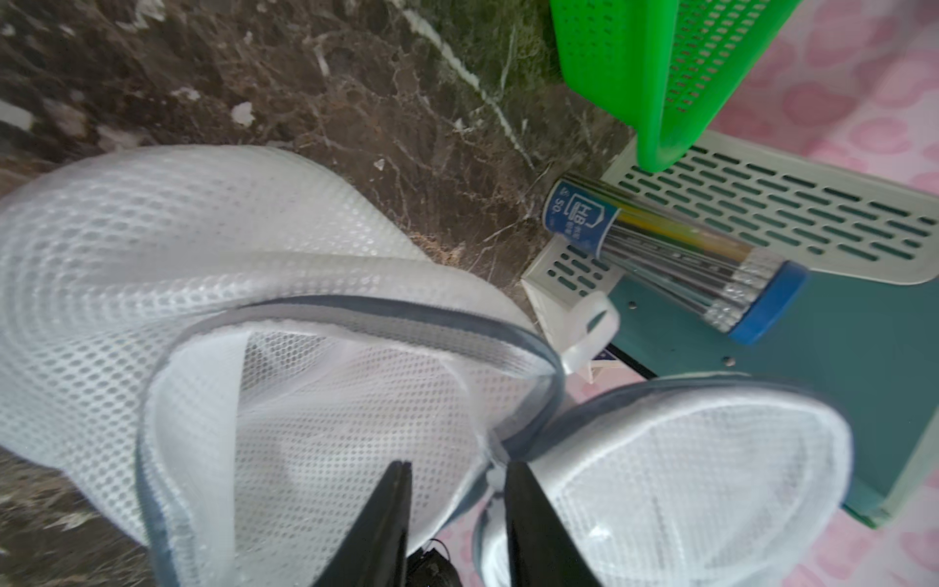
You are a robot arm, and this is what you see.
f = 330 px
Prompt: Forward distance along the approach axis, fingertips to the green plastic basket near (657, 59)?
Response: The approach depth from the fingertips to the green plastic basket near (657, 59) is about 12.4 cm.

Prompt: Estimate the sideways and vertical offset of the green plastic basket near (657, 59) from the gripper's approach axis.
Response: Aligning the claw with the green plastic basket near (657, 59) in gripper coordinates takes 9.5 cm to the right and 11.0 cm up.

